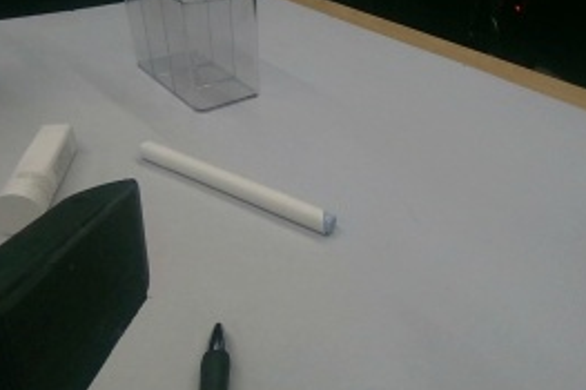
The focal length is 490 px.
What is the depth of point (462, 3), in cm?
189.4
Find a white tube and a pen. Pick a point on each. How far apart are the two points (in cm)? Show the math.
White tube: pixel (18, 203), depth ≈ 24.8 cm
Pen: pixel (217, 362), depth ≈ 18.9 cm
Gap in the image plane ≈ 12.9 cm
Depth gap = 24.8 − 18.9 = 5.9 cm
Straight-line distance = √(gap in the image plane² + depth gap²) = √(12.9² + 5.9²) = 14.2 cm
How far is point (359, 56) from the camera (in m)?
0.504
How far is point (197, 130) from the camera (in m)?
0.362
